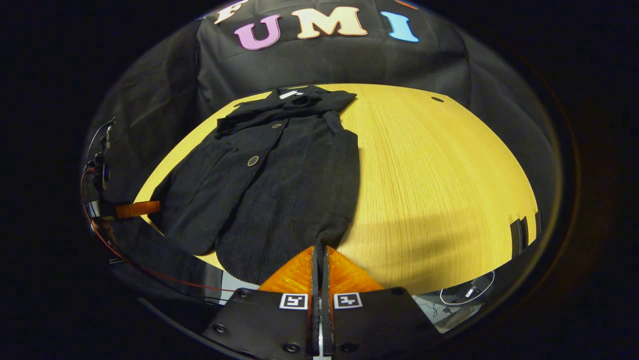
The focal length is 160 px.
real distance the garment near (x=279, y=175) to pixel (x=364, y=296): 18.2 cm
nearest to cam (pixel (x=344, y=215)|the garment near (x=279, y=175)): pixel (x=344, y=215)
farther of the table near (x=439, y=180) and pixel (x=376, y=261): the table near (x=439, y=180)
